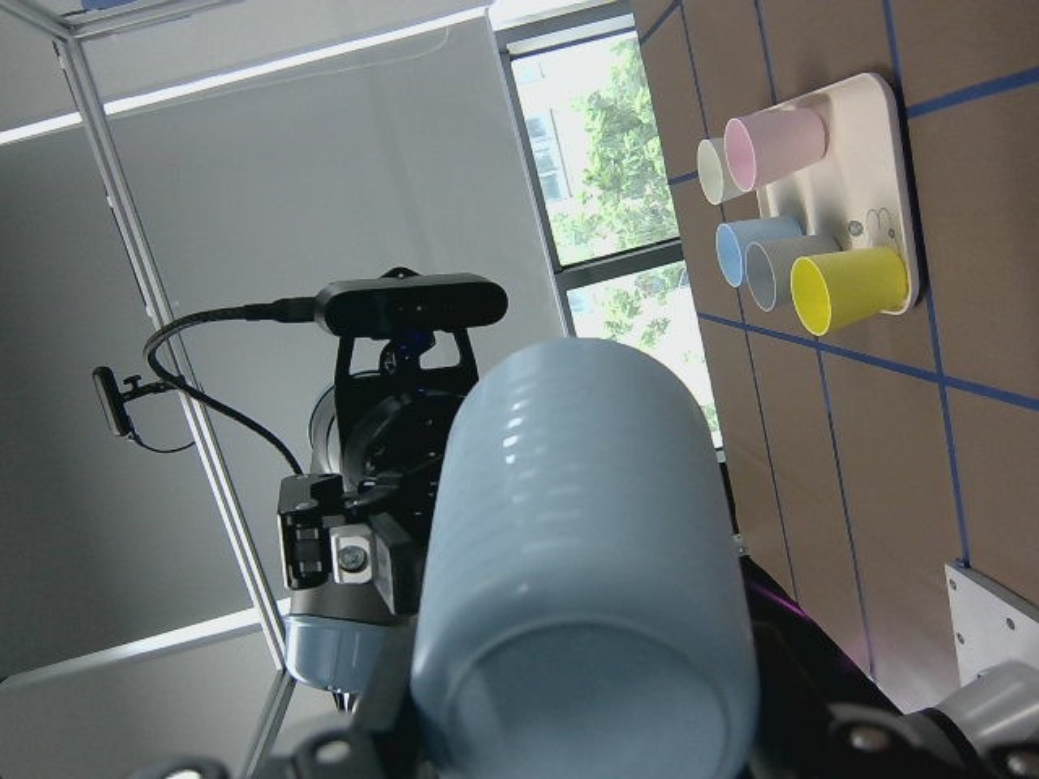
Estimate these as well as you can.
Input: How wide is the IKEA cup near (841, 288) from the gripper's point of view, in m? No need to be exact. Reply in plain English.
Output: The true width of the IKEA cup near (841, 288) is 0.06 meters.
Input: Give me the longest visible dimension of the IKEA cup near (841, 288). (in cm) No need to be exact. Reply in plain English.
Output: Along its longest axis, the IKEA cup near (841, 288) measures 10 centimeters.
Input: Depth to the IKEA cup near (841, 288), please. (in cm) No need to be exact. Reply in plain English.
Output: From where the picture was taken, the IKEA cup near (841, 288) is about 68 centimeters away.
